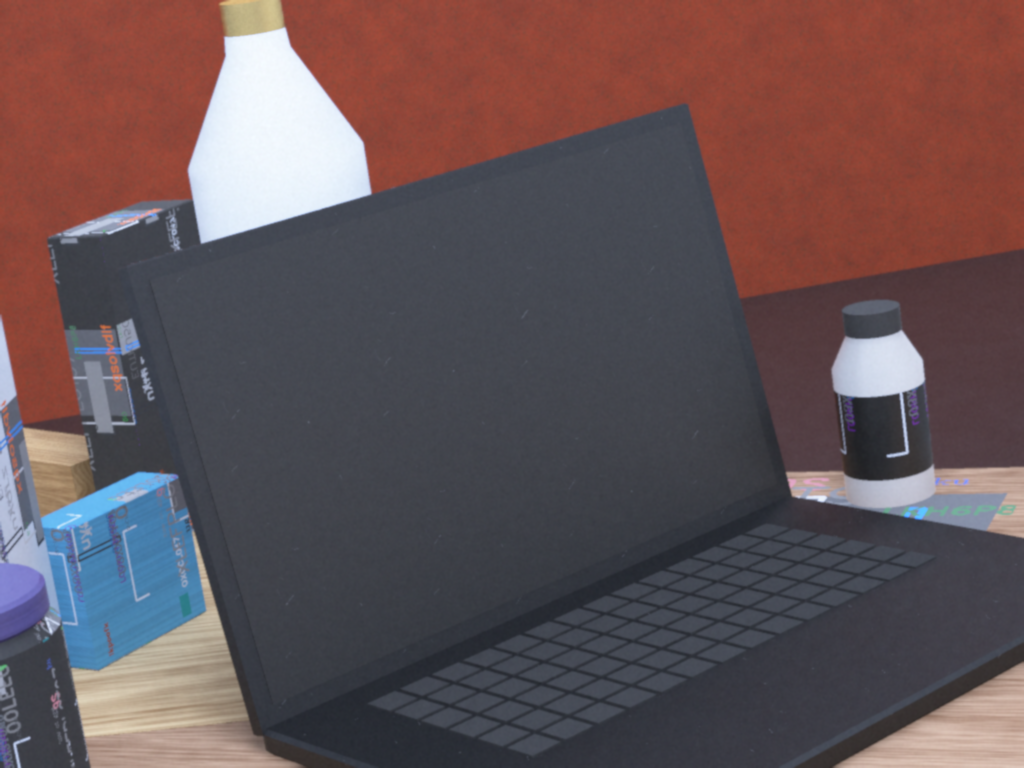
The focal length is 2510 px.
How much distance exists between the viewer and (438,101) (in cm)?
477.2

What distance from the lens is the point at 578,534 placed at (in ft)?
4.05

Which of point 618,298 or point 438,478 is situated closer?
point 438,478

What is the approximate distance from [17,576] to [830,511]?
1.425 ft

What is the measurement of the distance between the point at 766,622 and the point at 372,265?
0.25m

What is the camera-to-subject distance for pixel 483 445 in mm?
1202

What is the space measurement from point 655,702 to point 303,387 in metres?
0.22

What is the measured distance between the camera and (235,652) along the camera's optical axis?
1.11 meters

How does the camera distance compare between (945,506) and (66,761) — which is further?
(945,506)

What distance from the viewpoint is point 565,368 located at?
123.8 centimetres

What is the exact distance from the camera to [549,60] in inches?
188.41

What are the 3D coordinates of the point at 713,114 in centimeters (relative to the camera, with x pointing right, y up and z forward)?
(39.0, 52.1, 485.8)

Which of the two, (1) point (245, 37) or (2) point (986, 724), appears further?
(1) point (245, 37)

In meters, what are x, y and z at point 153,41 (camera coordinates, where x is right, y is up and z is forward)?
(-0.666, 0.636, 4.666)

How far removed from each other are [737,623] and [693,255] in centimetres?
22.8

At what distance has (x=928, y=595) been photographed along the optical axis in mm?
1155

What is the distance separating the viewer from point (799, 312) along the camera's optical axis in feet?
15.66
